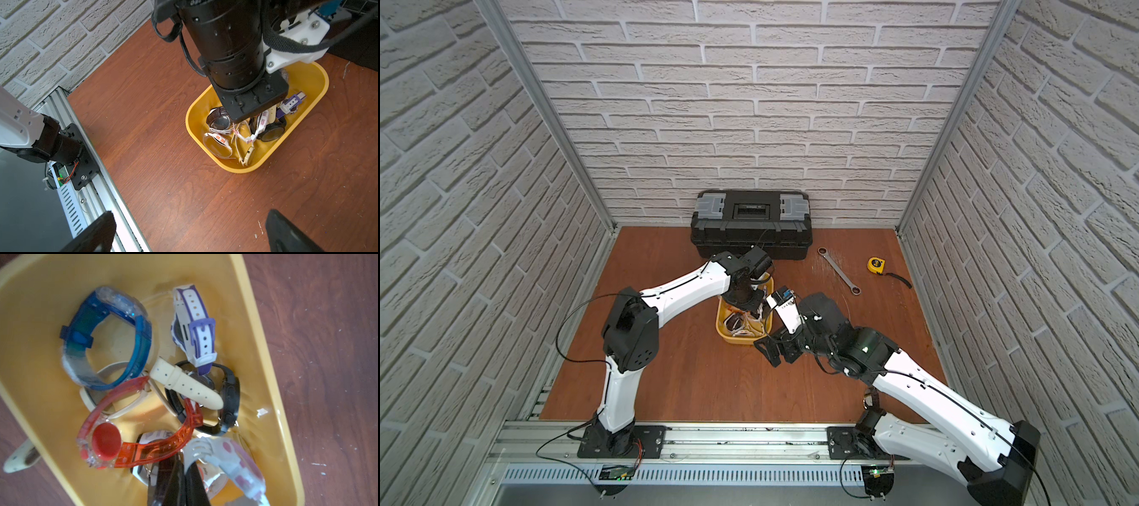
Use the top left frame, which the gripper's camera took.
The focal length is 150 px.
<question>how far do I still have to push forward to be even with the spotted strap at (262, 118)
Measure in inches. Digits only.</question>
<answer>7.6</answer>
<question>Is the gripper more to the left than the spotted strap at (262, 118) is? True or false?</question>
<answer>true</answer>
